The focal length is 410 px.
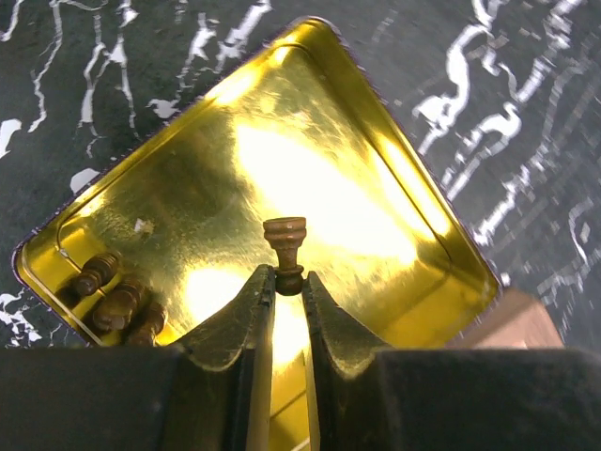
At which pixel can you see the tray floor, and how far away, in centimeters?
[345, 187], 23.5 centimeters

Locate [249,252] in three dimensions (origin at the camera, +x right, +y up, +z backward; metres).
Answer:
(-0.029, -0.015, -0.232)

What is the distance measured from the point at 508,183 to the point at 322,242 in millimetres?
126

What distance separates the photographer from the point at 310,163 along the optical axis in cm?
22.8

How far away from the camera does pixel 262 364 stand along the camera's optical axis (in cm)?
9.2

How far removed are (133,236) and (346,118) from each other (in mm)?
133

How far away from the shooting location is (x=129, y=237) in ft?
0.715

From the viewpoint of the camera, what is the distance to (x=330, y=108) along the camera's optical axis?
22.4 cm

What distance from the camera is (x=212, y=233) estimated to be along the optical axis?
226mm

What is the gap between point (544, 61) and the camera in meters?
0.247

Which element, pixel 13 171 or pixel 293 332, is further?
pixel 293 332

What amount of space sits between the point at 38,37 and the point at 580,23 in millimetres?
304

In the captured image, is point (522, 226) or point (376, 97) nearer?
point (376, 97)

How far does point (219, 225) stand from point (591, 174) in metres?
0.243

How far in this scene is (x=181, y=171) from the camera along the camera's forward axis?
0.216 m

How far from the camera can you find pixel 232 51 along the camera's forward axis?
0.213 metres

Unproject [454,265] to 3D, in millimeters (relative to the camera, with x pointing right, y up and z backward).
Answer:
(94, -24, -248)

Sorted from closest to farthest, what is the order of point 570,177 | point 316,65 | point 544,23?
point 316,65 < point 544,23 < point 570,177
